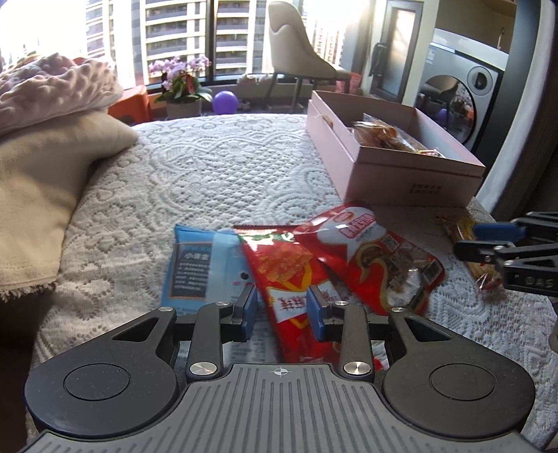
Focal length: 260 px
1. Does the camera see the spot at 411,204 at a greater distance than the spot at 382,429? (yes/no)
yes
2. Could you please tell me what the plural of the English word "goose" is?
Geese
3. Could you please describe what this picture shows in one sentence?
A robot gripper's view of a speckled surface holding several packets and an open box, with a chair, a potted plant and a washing machine in the background.
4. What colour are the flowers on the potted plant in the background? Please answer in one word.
Purple
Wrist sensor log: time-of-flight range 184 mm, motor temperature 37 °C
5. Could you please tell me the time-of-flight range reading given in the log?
184 mm
